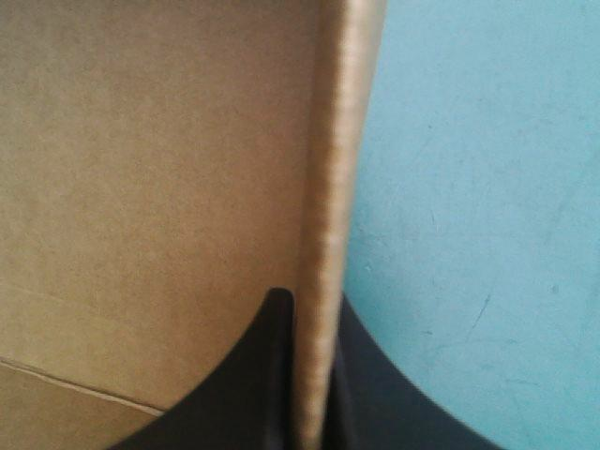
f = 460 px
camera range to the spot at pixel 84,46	0.155 m
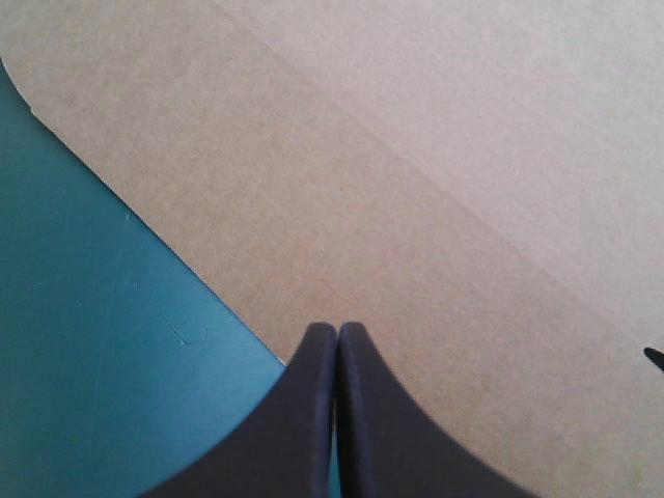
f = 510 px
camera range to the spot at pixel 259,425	0.076 m
